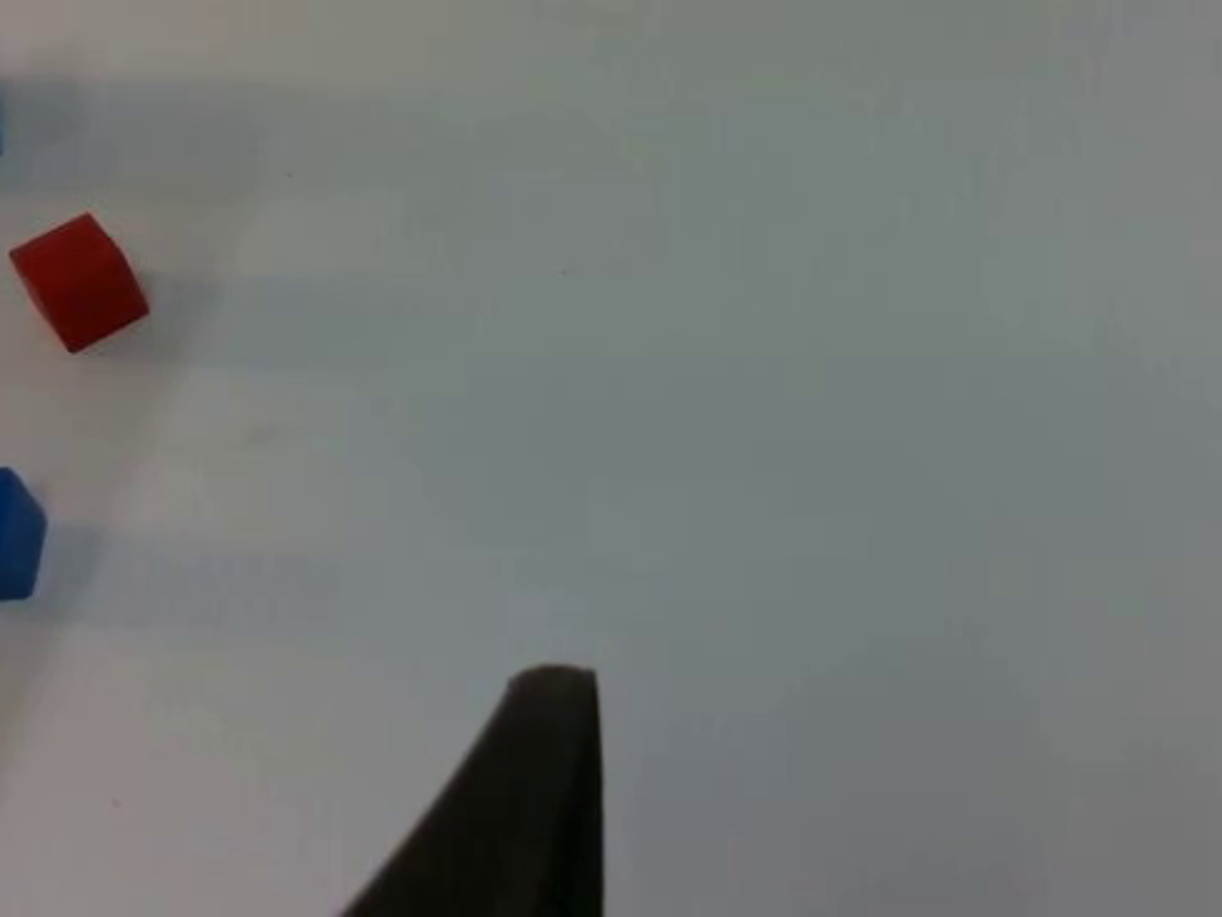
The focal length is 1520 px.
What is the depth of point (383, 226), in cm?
55.0
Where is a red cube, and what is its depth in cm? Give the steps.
Position in the image: (81, 281)
Edge pixels: (53, 230), (109, 334)
Size in the image = √((109 - 53)² + (334 - 230)²) = 118 px
Physical size ≈ 3.8 cm
Distance from the camera = focal length × physical size / size in the image = 1520 × 3.8 / 118 = 48.9 cm
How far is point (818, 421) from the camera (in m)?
0.485
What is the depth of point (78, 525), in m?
0.470
